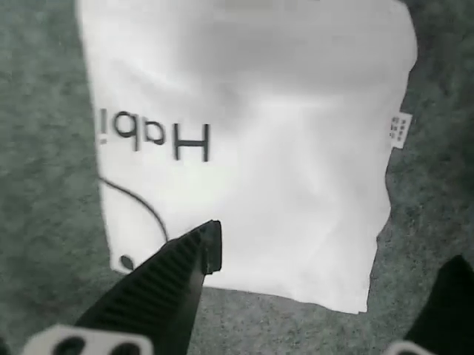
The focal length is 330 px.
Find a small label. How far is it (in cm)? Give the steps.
Location: (399, 129)
Opposite edges: (394, 147), (403, 113)
Size in the image = sqrt((403 - 394)^2 + (147 - 113)^2) = 35 px
True size ≈ 1.8 cm
Depth = focal length * true size / size in the image = 330 * 1.8 / 35 = 17.0 cm
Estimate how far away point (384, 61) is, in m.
0.153
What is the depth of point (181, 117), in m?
0.169
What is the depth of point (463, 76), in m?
0.162
